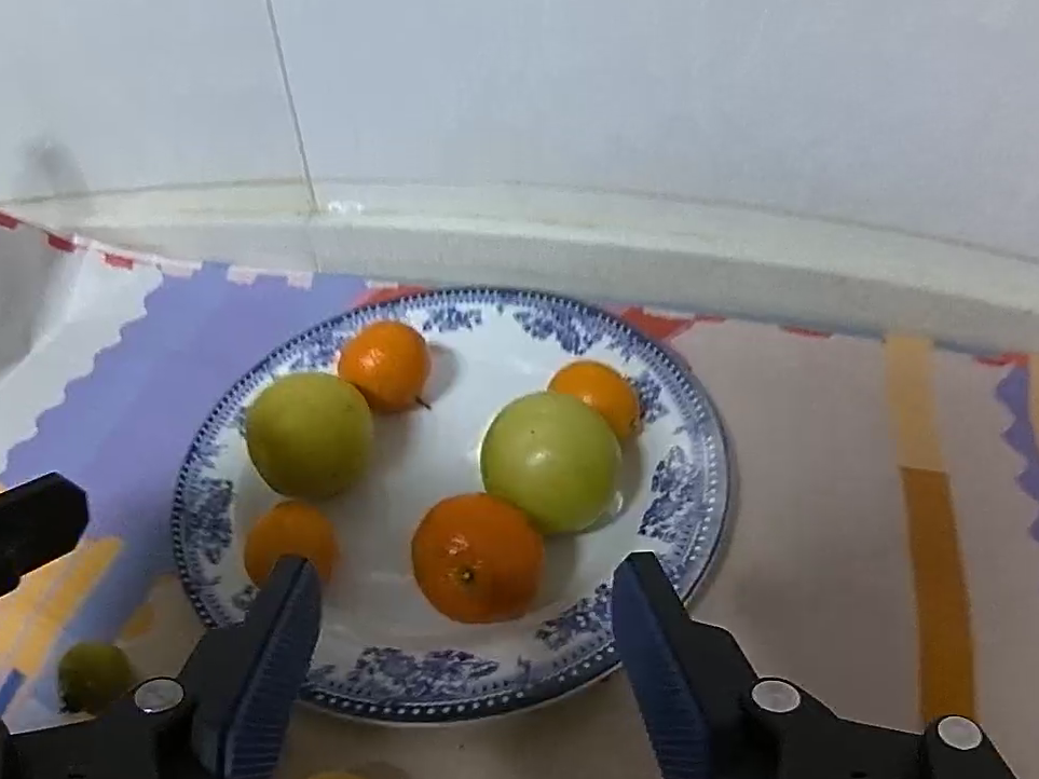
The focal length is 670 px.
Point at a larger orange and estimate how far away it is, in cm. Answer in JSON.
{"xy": [477, 552], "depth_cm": 19.1}
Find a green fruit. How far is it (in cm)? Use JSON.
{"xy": [549, 451], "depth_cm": 21.3}
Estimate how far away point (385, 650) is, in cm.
19.9
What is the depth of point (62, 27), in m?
0.323
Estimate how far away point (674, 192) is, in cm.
29.1
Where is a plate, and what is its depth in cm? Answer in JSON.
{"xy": [393, 660], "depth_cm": 19.5}
